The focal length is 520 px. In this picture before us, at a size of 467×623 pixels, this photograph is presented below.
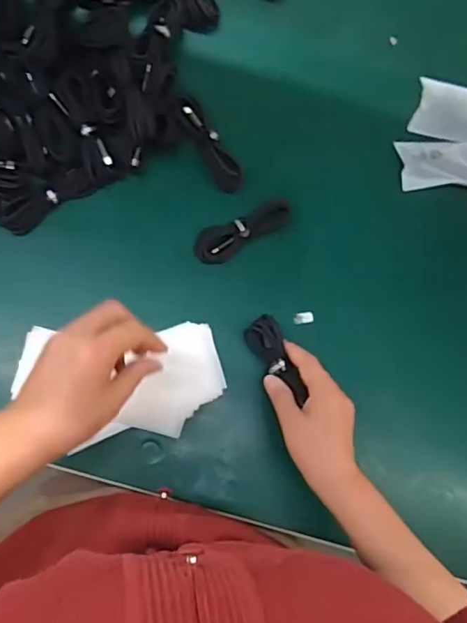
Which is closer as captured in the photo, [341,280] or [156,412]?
[156,412]

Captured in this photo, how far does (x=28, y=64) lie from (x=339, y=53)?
13.44 inches

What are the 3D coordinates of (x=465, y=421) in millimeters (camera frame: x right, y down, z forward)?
(247, 118, 558)

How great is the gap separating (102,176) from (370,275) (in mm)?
303

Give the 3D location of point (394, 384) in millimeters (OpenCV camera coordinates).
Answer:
(172, 79, 557)

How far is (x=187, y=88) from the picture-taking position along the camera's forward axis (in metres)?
0.579

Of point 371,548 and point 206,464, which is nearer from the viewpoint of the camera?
point 371,548

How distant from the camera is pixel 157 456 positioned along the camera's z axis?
1.672 feet

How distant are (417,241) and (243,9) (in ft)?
1.081

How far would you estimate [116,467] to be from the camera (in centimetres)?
50.4

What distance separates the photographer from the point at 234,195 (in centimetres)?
55.7

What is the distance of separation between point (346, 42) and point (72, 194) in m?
0.361

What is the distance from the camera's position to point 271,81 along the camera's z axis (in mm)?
595

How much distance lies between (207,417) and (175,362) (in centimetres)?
6.5

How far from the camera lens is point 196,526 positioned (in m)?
0.358

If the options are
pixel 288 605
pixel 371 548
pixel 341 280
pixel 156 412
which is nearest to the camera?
pixel 288 605

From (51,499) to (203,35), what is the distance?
52.4 cm

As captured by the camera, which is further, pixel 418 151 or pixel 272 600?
pixel 418 151

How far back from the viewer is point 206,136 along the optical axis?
55.9 centimetres

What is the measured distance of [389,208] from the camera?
573mm

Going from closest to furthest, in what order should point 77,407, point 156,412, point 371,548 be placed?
point 77,407 < point 371,548 < point 156,412

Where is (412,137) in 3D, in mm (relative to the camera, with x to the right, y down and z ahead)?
(198, -191, 598)

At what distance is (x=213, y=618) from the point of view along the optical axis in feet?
0.651
